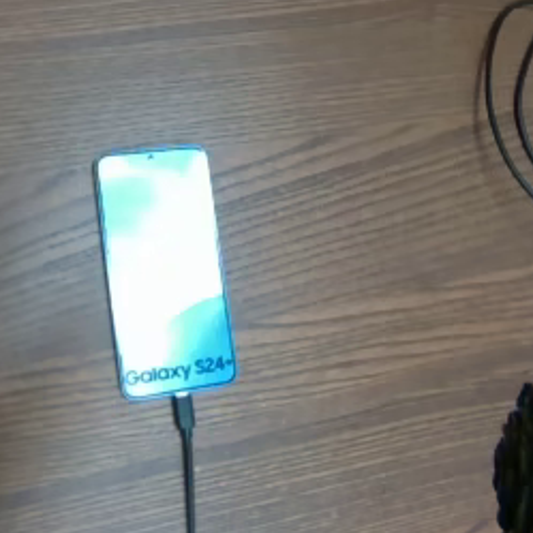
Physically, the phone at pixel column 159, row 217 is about 0.156 m in length.
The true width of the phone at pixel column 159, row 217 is 0.074 m.
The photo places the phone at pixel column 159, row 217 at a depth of 0.459 m.
